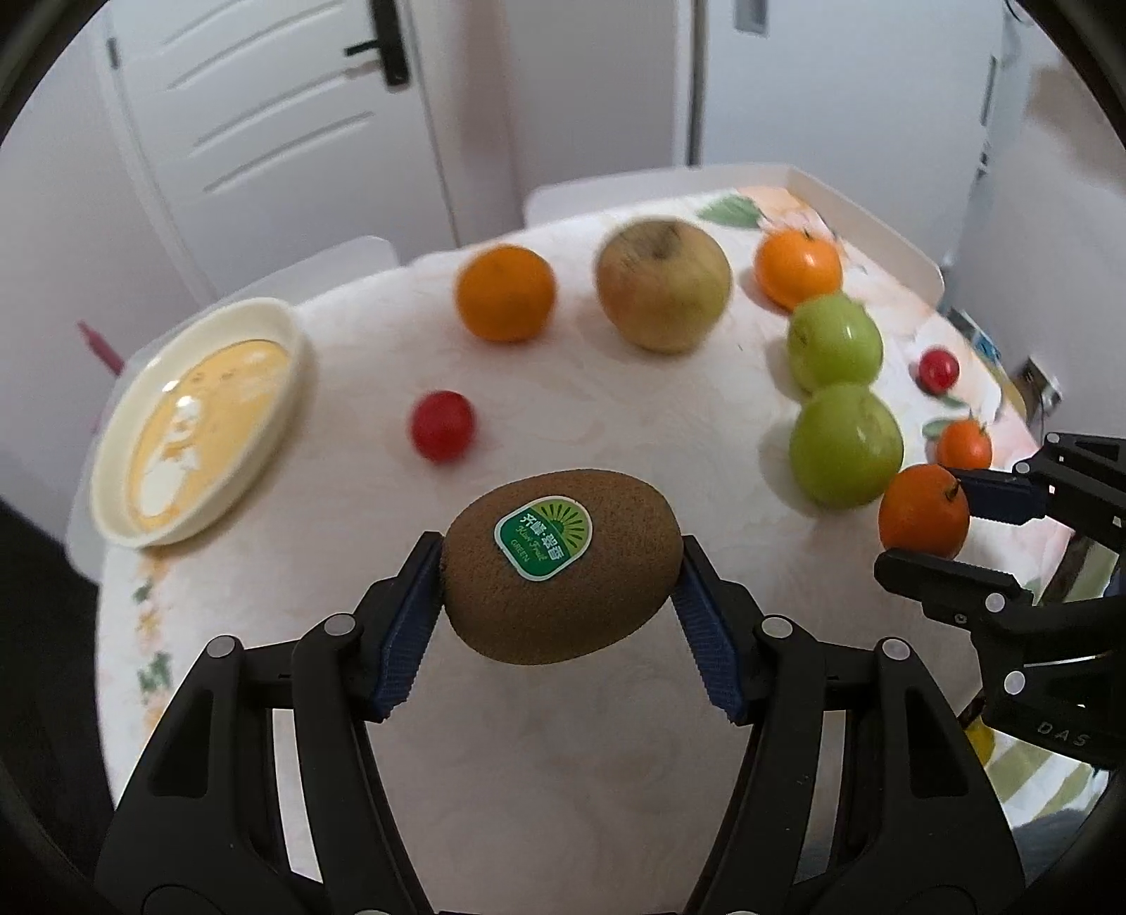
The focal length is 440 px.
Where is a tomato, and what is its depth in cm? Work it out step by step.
Position in the image: (443, 424)
Edge pixels: (442, 390), (442, 462)
Size in the image = 462 - 390 = 72 px
True size ≈ 3.1 cm
Depth = focal length · true size / size in the image = 440 · 3.1 / 72 = 18.9 cm
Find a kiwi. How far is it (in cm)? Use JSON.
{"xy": [588, 564], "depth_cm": 8.8}
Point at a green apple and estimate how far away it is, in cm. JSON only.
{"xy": [834, 344], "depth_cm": 17.0}
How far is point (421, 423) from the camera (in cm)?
18.1
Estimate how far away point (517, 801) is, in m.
0.11
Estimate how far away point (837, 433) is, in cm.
14.0
